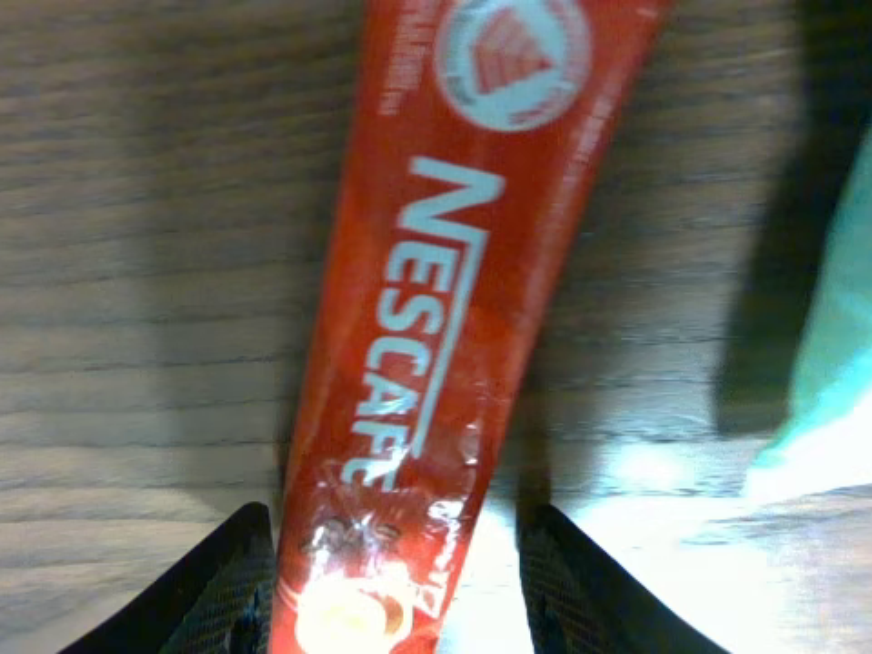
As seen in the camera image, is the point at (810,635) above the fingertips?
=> No.
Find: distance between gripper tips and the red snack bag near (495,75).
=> That's about 0.070 m.
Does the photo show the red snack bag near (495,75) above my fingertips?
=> Yes.
